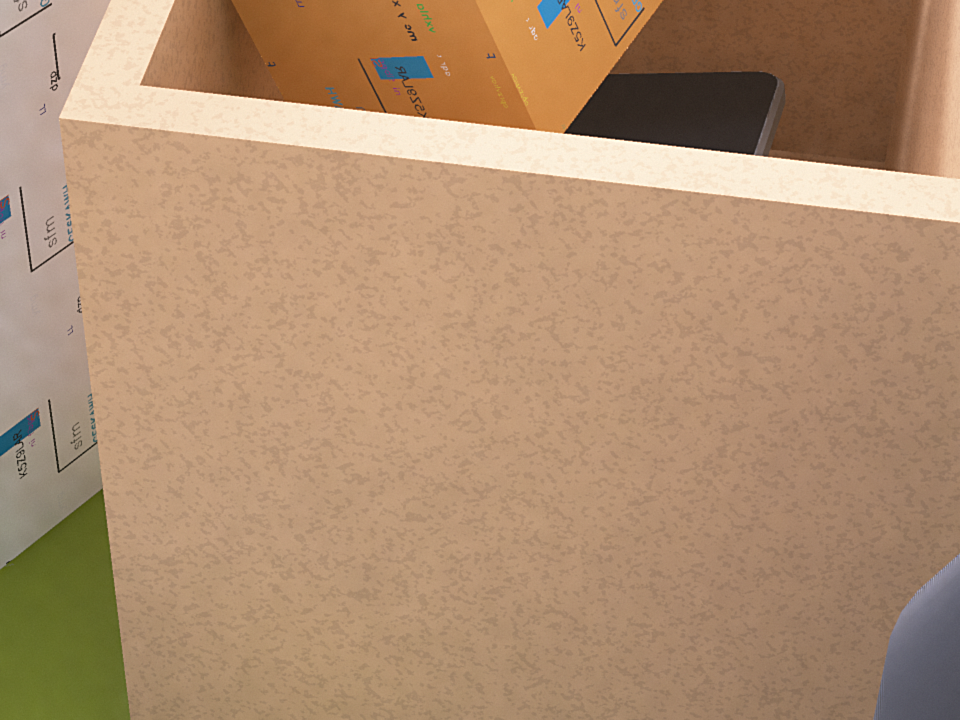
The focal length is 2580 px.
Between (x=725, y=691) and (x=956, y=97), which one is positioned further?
(x=725, y=691)

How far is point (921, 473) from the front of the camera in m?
0.566

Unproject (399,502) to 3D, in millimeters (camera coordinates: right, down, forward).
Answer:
(-19, 33, 599)

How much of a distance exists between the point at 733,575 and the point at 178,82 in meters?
0.170

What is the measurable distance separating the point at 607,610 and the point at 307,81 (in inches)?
5.71

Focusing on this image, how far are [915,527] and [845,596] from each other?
0.029 m

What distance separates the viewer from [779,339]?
0.545 meters

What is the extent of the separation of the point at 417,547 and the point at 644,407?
7.5 cm

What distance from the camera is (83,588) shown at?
731 mm

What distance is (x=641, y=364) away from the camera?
557 mm

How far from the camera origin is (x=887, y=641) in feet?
1.987

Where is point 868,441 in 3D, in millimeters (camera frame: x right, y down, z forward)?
(85, 18, 562)

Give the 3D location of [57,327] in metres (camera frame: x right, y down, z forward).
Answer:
(-0.115, -0.009, 0.704)

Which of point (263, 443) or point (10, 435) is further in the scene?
point (10, 435)

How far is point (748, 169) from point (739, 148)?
26.3cm

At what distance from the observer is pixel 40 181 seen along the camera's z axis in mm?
668

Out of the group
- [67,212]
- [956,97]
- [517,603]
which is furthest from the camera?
[67,212]

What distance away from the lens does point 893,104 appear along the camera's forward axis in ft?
2.801

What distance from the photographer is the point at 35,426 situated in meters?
0.717

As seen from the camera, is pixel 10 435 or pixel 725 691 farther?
pixel 10 435

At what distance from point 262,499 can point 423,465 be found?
0.043 meters

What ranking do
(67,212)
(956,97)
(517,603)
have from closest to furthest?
(956,97), (517,603), (67,212)

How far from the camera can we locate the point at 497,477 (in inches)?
23.15
